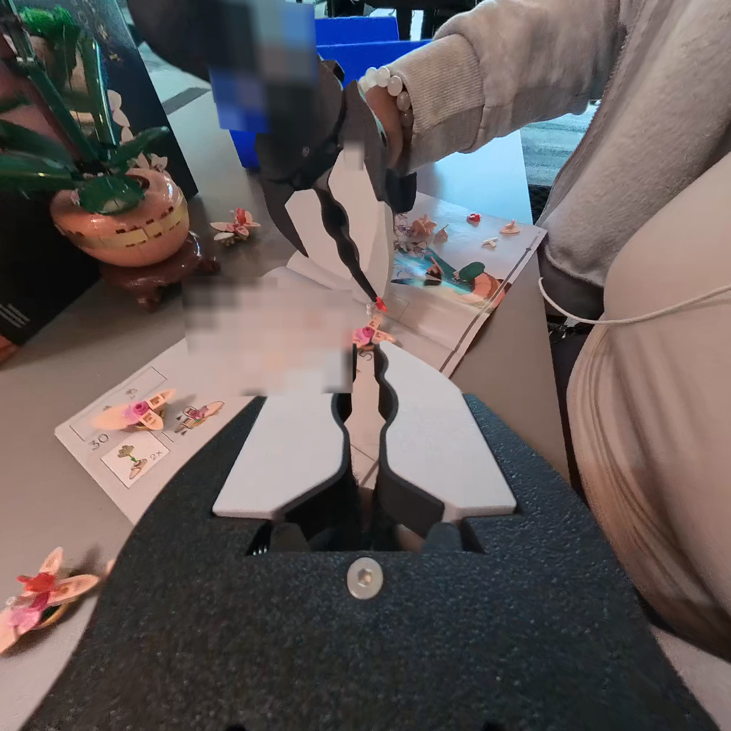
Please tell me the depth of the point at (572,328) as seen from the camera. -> 30.2 centimeters
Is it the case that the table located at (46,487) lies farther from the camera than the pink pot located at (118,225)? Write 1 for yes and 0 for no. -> 0
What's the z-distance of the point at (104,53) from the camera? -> 23.5 centimeters
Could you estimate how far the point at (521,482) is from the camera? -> 6.9 centimeters
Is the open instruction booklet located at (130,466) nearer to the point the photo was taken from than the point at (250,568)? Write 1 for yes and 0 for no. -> 0
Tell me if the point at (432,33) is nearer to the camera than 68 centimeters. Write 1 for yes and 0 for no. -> 0
